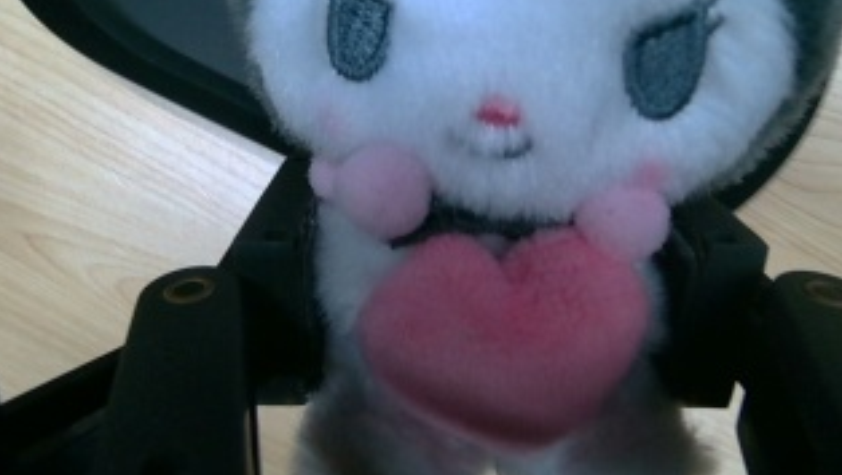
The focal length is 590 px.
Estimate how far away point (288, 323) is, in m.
0.075
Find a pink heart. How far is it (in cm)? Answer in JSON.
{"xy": [505, 334], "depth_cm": 6.6}
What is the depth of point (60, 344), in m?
0.259
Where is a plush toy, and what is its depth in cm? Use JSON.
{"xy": [516, 100], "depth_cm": 6.4}
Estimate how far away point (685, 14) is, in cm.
6.1
